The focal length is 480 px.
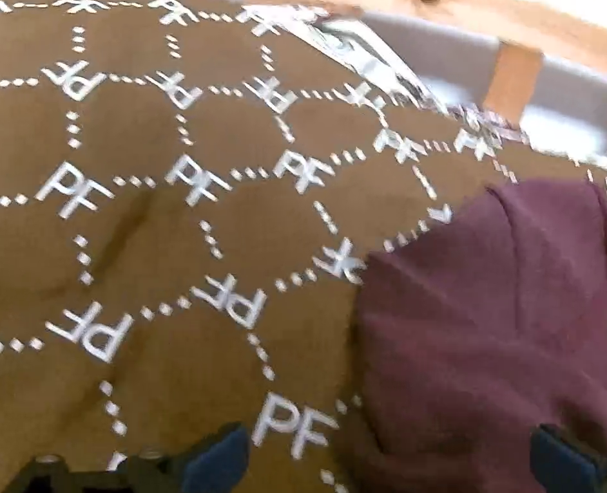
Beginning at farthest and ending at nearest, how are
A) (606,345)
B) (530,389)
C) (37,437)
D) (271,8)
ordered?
(271,8) > (606,345) > (530,389) > (37,437)

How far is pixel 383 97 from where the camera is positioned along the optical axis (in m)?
0.367

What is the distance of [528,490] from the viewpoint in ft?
0.510

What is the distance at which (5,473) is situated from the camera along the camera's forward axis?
0.444ft

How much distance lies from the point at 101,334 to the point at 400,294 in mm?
142

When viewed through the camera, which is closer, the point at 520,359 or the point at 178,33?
the point at 520,359

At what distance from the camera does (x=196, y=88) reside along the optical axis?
298 millimetres

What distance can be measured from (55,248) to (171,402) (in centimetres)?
8.9

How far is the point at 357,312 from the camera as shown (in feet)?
0.786

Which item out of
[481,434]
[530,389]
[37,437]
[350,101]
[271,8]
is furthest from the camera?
[271,8]

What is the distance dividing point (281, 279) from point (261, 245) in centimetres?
2.4

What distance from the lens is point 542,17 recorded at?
39.9cm

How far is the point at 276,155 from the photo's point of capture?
0.303 meters

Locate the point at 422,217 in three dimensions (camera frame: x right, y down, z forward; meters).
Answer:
(0.072, -0.019, 0.286)

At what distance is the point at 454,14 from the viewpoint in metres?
0.415

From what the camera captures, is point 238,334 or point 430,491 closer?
point 430,491

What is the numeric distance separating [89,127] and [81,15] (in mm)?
97

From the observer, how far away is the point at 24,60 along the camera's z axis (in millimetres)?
231

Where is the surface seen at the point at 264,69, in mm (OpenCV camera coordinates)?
(-32, -131, 338)

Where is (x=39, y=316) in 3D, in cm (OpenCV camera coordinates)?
(-11.3, 2.5, 18.0)

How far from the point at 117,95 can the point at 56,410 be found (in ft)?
0.583

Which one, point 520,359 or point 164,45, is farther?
point 164,45

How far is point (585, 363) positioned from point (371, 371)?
0.384ft
